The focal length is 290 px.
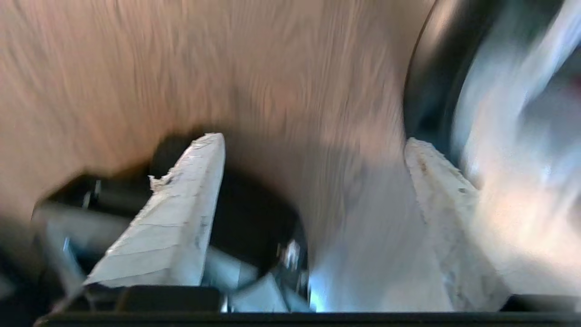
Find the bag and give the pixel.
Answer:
(499, 118)

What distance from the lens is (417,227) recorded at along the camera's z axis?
64.6 centimetres

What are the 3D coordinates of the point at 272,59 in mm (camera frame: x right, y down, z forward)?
(-29, -174, 475)

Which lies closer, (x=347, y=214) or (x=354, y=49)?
(x=354, y=49)

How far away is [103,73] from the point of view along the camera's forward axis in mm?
564

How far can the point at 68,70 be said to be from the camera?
577mm

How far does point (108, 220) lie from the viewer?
1.330 feet

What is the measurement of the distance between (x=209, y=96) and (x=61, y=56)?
30.3 centimetres

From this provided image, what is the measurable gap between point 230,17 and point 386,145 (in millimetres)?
339

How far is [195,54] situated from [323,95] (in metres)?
0.229

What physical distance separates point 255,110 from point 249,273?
0.932 feet

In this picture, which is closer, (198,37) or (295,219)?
(198,37)

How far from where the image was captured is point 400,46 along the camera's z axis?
0.421 metres

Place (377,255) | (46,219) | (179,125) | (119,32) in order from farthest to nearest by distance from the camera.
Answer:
(377,255) → (179,125) → (119,32) → (46,219)

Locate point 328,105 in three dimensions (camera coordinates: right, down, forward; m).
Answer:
(0.066, -0.106, 0.504)

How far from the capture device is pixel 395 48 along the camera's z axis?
0.425m

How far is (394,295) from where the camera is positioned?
0.847m

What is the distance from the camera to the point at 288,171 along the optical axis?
24.57 inches
